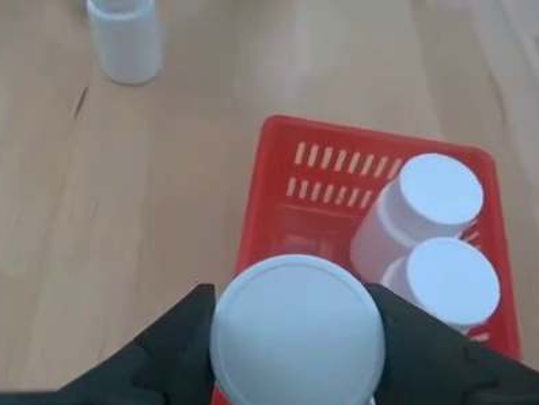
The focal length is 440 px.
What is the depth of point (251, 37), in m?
0.32
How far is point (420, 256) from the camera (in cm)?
16.3
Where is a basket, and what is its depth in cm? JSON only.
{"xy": [325, 169], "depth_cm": 23.2}
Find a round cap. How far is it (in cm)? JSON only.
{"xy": [298, 325], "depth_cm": 8.4}
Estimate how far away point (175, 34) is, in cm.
31.6
